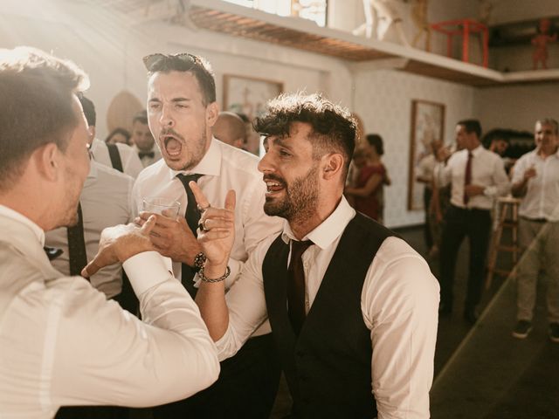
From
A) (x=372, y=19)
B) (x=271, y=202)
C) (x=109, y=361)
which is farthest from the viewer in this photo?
(x=372, y=19)

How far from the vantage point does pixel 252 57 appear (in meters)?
6.89

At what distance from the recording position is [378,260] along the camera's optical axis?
142 cm

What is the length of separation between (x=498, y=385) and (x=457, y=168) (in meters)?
2.28

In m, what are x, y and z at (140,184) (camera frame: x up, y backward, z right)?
(0.11, -2.14, -0.59)

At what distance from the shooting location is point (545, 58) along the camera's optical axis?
1018 cm

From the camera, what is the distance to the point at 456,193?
15.9 feet

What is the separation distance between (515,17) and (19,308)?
12686 mm

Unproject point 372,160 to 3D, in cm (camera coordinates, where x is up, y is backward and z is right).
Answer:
(53, -542, 99)

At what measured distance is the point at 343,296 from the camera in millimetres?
1427

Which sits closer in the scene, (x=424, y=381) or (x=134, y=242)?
(x=134, y=242)

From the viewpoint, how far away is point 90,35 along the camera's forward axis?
208 inches

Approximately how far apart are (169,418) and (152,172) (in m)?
0.97

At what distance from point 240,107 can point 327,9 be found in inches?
102

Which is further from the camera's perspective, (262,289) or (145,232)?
(262,289)

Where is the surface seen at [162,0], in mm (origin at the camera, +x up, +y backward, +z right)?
(2066, -5008, -1160)

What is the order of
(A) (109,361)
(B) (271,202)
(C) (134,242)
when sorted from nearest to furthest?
(A) (109,361)
(C) (134,242)
(B) (271,202)

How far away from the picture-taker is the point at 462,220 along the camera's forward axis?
15.6ft

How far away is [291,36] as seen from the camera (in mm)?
6551

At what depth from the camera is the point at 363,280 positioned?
4.64ft

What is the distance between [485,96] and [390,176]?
396 centimetres

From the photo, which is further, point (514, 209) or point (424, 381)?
point (514, 209)

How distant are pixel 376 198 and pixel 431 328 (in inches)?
160
